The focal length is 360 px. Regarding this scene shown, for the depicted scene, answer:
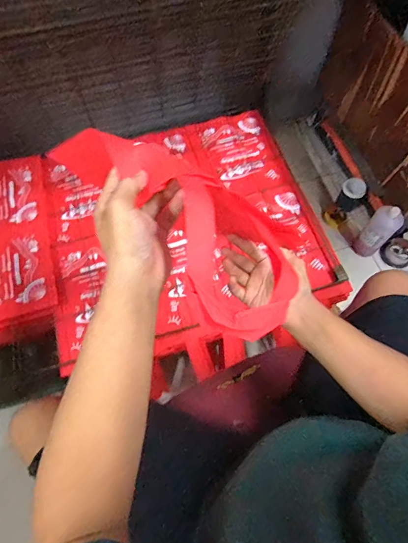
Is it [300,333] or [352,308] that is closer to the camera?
[300,333]

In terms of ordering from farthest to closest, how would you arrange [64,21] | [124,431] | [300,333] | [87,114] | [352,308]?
[87,114]
[64,21]
[352,308]
[300,333]
[124,431]

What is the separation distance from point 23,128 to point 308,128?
3.445 ft

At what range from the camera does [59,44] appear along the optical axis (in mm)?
913

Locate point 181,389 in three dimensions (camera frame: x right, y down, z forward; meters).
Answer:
(-0.067, 0.343, 1.042)

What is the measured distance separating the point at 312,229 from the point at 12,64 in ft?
2.937

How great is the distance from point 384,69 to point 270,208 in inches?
21.56

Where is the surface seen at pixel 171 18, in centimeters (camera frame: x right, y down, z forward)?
(-8.6, -67.5, 95.3)

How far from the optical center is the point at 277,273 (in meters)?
0.337

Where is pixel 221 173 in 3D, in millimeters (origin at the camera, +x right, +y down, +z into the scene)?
(55, -304, 1104)

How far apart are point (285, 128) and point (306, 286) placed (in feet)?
3.969

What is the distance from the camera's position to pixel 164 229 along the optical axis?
14.53 inches

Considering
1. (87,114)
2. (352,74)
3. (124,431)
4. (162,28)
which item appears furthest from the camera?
(352,74)

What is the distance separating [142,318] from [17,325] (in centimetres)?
73.3

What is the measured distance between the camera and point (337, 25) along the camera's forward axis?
114.5cm

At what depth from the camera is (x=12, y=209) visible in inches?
40.34

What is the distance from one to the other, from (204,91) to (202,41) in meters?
0.138

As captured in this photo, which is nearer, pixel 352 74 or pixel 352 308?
pixel 352 308

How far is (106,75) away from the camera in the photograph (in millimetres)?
1014

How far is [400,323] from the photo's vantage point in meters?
0.687

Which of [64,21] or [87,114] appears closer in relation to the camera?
[64,21]

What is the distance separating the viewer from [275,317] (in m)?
0.327

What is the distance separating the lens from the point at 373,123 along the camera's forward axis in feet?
3.755
